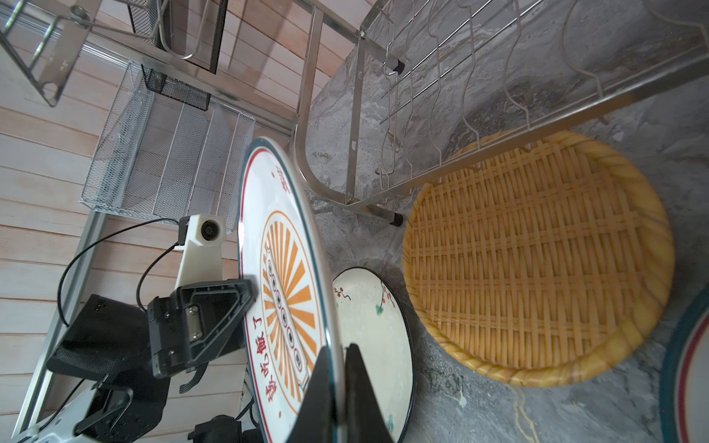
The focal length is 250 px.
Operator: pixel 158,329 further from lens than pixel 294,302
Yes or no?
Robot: yes
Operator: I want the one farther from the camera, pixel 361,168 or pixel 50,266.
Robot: Pixel 50,266 is the more distant one.
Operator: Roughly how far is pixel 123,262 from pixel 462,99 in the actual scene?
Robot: My estimate is 804 mm.
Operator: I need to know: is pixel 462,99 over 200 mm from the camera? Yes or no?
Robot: yes
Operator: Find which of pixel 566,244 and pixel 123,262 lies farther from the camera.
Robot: The more distant is pixel 123,262.
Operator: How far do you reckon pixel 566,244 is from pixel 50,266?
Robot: I'd say 905 mm.
